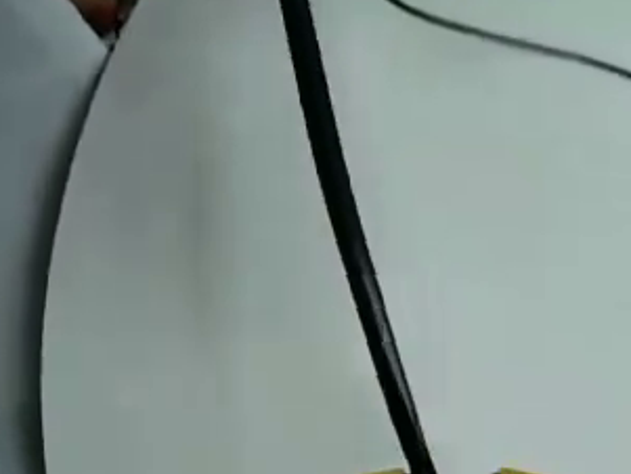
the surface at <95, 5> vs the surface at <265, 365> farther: the surface at <95, 5>
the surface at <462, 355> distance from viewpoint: 7.3 inches
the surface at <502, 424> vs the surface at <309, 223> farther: the surface at <309, 223>
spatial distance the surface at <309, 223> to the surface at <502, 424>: 5.4 inches
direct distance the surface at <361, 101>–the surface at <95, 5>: 31.6 inches
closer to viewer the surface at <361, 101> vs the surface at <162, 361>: the surface at <162, 361>
